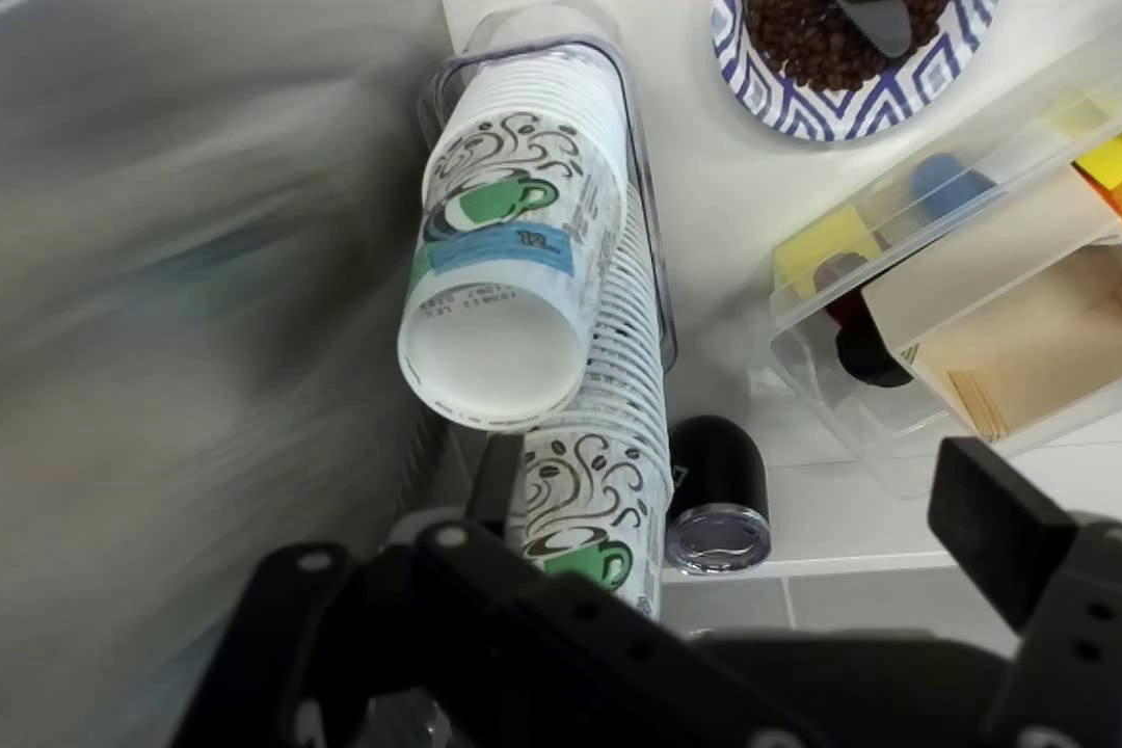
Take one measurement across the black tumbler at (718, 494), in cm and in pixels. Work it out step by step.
Physical size ≈ 12.7 cm
Opposite edges: (718, 417), (718, 573)
Apparent size = 573 - 417 = 156 px
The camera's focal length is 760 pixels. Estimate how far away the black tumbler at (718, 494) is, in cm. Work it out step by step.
Distance = focal length × physical size / apparent size = 760 × 12.7 / 156 = 61.9 cm
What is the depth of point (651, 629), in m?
0.09
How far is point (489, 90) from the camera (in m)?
0.33
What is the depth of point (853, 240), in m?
0.48
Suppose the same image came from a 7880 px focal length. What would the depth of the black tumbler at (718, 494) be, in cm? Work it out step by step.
Distance = focal length × physical size / apparent size = 7880 × 12.7 / 156 = 641.5 cm
